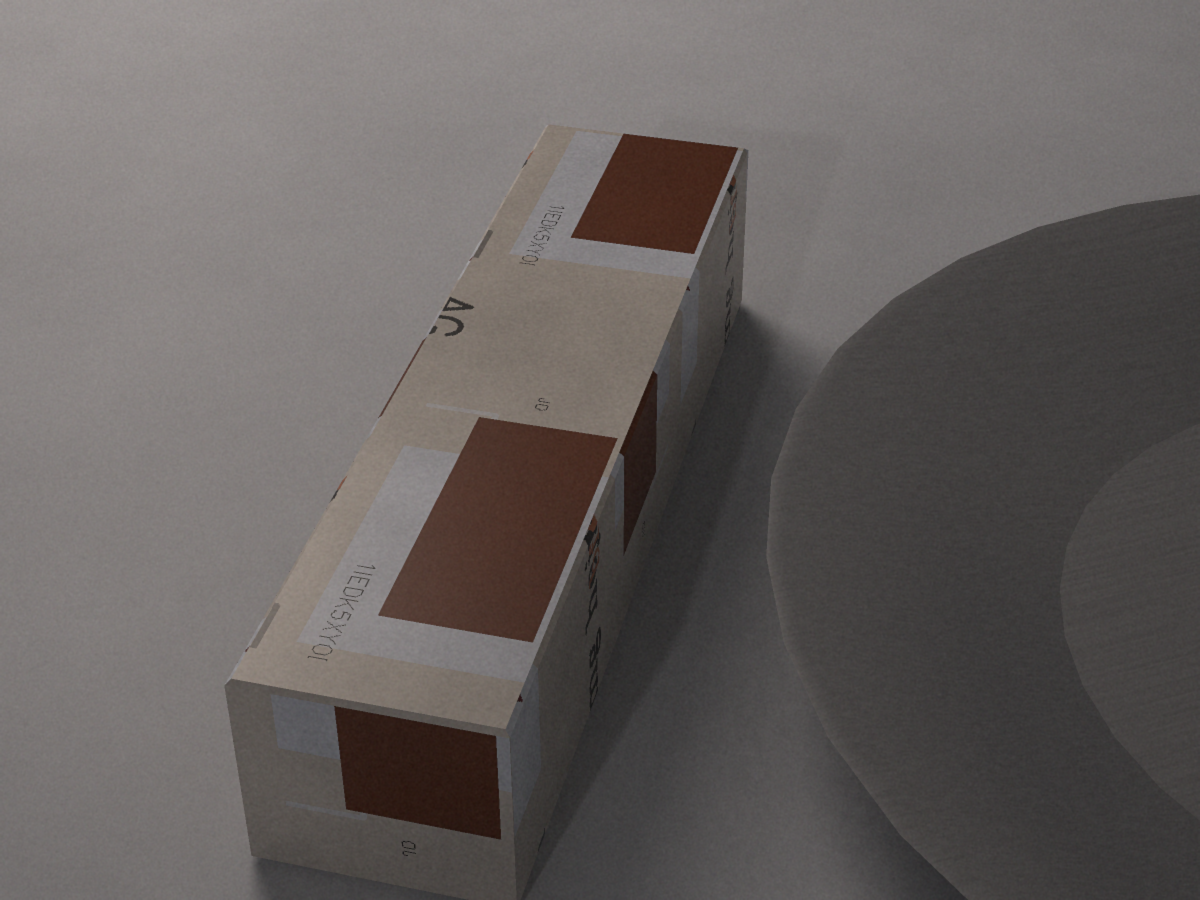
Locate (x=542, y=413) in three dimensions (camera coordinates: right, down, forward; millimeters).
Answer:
(-9, -6, 338)

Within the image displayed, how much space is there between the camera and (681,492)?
14.98 inches

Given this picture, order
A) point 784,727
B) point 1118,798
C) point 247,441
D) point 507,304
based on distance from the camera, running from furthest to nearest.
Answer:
point 247,441 > point 507,304 > point 784,727 > point 1118,798

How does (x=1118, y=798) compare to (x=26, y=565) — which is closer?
(x=1118, y=798)

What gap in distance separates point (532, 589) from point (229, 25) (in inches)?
11.01

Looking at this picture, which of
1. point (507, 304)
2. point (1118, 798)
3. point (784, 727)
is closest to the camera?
point (1118, 798)

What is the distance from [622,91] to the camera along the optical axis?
1.657 ft

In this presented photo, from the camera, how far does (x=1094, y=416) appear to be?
38.6 centimetres

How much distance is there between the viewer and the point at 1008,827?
0.966 feet

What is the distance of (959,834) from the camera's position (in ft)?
0.95

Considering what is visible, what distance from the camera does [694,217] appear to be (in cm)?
38.7

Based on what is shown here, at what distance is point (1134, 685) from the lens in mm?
334

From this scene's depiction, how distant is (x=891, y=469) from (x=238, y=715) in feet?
0.42

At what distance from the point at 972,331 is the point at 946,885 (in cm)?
12.4

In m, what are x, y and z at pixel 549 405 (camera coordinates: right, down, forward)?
(-0.008, -0.007, 0.340)

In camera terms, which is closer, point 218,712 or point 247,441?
point 218,712

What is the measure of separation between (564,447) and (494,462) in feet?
0.04

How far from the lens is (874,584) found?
1.104 ft

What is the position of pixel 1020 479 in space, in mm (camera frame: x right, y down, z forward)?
(76, 5, 370)

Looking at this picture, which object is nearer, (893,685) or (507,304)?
(893,685)

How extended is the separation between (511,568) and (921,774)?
67 mm

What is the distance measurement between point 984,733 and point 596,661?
6.3 centimetres

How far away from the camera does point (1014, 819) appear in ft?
0.97
